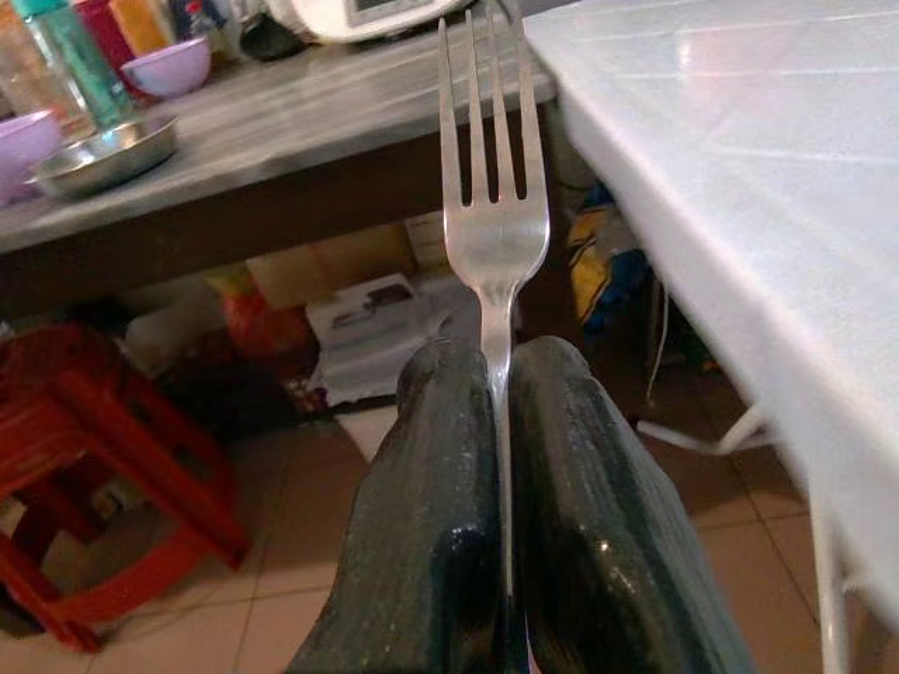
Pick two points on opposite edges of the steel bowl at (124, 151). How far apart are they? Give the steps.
Actual size: about 14.0 cm
Opposite edges: (41, 187), (175, 130)
Size in the image = sqrt((175 - 41)^2 + (187 - 130)^2) = 146 px
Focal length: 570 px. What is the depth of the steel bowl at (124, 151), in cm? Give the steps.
Distance from the camera = focal length * actual size / size in the image = 570 * 14.0 / 146 = 54.7 cm
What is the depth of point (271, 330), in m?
1.183
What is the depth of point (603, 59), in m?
0.468
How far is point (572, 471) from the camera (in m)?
0.063
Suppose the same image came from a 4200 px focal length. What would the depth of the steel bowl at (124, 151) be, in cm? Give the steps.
Distance from the camera = focal length * actual size / size in the image = 4200 * 14.0 / 146 = 402.7 cm
